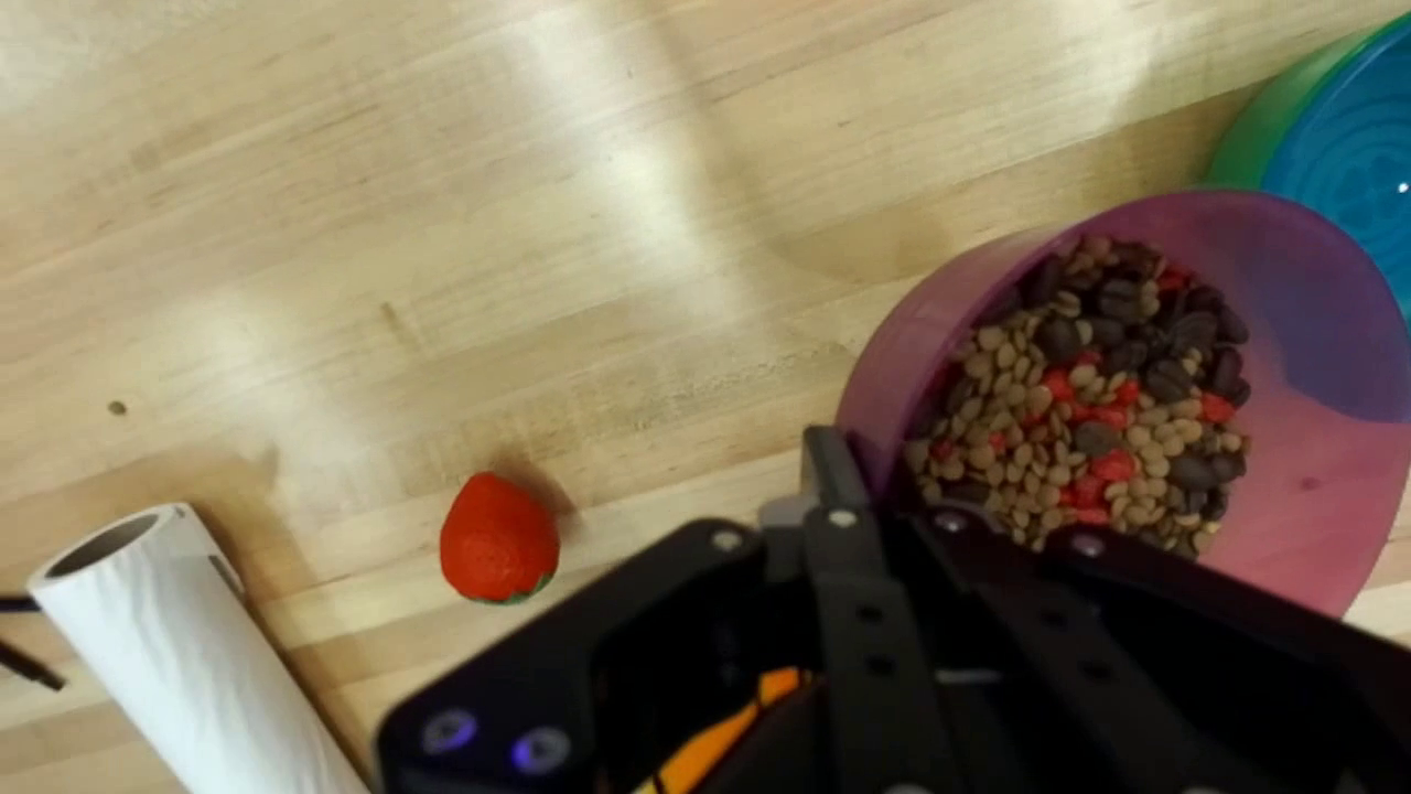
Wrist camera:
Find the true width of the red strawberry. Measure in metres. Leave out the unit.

0.045

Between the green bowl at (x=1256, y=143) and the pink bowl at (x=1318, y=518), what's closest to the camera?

pink bowl

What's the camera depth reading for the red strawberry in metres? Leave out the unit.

0.293

